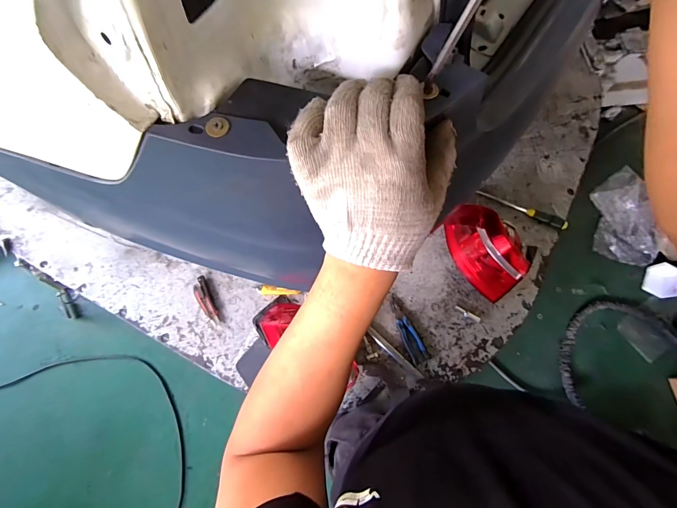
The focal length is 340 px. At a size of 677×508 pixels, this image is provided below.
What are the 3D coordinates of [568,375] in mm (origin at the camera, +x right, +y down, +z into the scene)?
(946, 499, 1406)

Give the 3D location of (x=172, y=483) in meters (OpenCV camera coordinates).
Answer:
(-0.627, 0.870, 1.295)

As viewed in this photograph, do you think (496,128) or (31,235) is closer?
(496,128)

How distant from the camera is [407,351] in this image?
0.968 m

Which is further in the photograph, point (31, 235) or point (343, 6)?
point (31, 235)

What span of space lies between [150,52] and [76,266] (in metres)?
1.062

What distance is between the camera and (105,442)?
1358 mm

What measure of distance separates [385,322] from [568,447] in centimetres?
74.5

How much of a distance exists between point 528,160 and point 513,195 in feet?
0.468

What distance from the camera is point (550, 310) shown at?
1.524m

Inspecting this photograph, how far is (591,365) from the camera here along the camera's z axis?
1.420 m

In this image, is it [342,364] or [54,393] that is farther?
[54,393]

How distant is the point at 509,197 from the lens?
1131mm

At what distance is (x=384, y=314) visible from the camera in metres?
1.005

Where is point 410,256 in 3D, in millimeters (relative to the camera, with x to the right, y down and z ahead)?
(58, 2, 279)

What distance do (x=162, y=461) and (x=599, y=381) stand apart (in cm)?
177.4

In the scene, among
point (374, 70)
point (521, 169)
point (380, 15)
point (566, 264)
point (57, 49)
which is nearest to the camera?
point (57, 49)

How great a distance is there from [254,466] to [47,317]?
1.635 m

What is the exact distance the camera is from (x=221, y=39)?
0.890 ft

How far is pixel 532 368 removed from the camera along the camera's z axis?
57.08 inches

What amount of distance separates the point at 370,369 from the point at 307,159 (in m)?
0.804

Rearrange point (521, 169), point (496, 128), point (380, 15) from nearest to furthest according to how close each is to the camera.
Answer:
point (380, 15)
point (496, 128)
point (521, 169)

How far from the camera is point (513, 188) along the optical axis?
1.137 metres
